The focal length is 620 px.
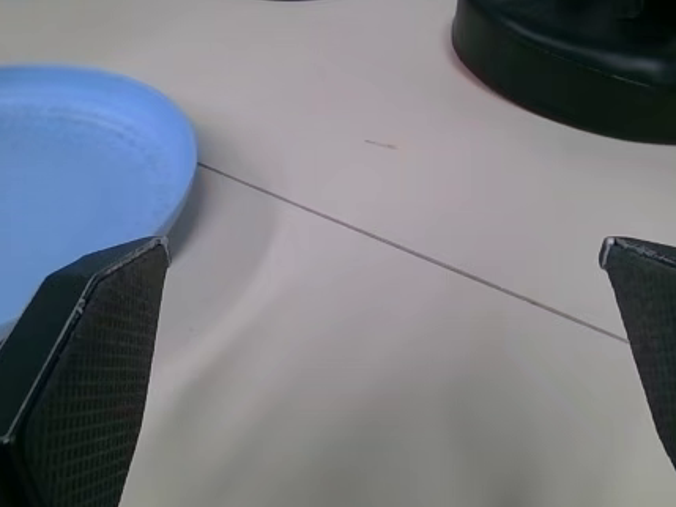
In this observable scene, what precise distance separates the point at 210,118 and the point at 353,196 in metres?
0.100

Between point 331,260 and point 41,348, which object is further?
point 331,260

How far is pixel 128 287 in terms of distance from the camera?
0.083m

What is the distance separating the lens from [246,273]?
24.5 cm

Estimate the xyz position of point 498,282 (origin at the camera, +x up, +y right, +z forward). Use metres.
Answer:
(-0.011, 0.063, 0.250)

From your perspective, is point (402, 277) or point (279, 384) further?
point (402, 277)

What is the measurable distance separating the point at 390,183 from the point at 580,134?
121mm

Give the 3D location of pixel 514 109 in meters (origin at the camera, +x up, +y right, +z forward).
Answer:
(0.083, 0.101, 0.361)

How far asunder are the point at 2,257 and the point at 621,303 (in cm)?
22.2

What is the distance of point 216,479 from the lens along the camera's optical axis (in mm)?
177

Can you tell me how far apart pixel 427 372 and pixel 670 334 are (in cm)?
12.8

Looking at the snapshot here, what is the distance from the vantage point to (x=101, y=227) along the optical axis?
249 millimetres

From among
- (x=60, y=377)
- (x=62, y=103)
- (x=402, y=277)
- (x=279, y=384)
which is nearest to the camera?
(x=60, y=377)

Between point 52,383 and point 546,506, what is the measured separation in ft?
0.498

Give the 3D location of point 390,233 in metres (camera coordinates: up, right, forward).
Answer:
(0.009, 0.022, 0.268)

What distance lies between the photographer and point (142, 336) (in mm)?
88

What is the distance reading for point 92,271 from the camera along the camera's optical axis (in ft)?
0.252

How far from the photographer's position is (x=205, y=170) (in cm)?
29.5

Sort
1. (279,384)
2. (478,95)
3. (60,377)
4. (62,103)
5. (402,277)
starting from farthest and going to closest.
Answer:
(478,95)
(62,103)
(402,277)
(279,384)
(60,377)

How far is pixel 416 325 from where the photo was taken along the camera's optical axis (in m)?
0.230

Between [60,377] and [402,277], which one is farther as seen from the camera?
[402,277]

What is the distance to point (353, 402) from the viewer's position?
20.1 cm

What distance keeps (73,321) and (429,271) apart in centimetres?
19.7
